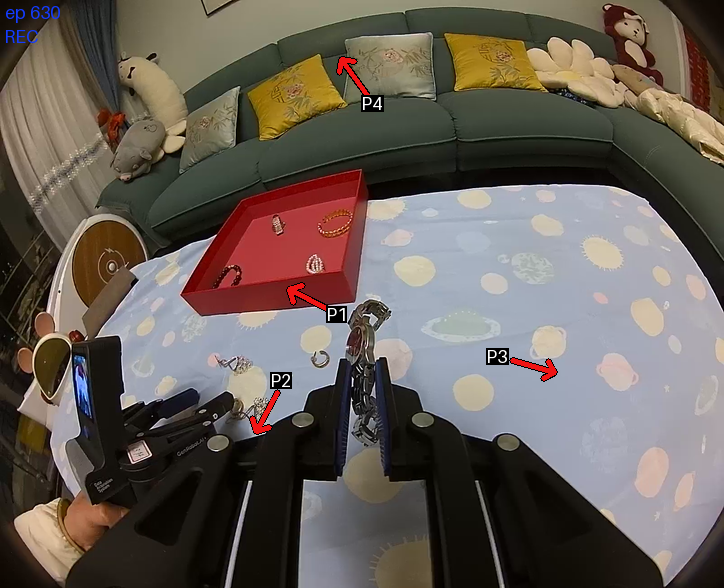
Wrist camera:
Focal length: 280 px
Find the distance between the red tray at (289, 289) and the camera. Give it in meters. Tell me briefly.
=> 0.298 m or so.
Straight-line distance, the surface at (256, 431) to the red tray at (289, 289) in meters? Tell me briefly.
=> It comes to 0.154 m.
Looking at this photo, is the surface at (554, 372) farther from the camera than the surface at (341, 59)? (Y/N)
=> N
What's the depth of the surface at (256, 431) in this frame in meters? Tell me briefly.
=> That's 0.231 m.
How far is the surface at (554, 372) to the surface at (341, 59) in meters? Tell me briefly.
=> Roughly 1.554 m.
